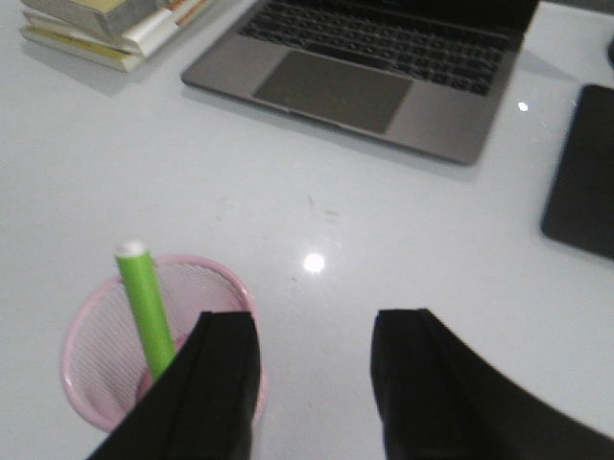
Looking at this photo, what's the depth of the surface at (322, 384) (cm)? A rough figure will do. 31
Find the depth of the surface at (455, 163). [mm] 410
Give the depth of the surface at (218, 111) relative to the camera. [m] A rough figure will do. 0.46
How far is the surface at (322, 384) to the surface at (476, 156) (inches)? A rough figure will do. 9
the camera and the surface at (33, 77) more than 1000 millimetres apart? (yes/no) no
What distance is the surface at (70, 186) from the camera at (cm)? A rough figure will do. 41
